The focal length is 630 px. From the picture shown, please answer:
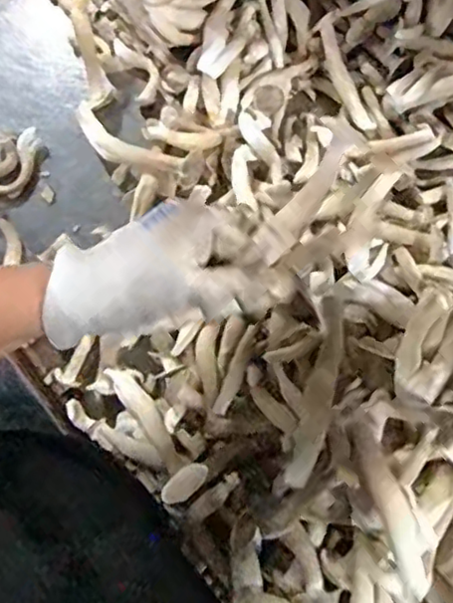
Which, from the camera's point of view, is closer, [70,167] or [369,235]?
[369,235]

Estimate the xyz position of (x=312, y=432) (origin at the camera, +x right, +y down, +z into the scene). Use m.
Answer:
(0.058, 0.080, 0.430)

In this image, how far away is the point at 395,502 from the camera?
0.441 metres

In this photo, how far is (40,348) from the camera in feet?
1.871

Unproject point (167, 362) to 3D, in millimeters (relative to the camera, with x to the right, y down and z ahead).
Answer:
(-44, 42, 507)

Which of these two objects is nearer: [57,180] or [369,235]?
[369,235]

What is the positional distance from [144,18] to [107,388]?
312 millimetres

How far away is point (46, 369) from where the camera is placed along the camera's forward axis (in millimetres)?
567

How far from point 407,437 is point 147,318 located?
22.5 centimetres

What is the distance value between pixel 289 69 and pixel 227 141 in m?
0.091

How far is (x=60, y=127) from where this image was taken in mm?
579

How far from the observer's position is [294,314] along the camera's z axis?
0.481 metres

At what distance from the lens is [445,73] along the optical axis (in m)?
0.477

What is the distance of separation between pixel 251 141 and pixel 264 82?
0.209 feet

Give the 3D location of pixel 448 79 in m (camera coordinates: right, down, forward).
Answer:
(0.181, -0.182, 0.475)

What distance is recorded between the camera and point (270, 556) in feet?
1.670

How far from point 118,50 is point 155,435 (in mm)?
340

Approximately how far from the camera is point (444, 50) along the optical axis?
1.593 feet

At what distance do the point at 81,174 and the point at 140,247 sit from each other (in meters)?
0.259

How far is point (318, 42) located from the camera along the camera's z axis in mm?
516
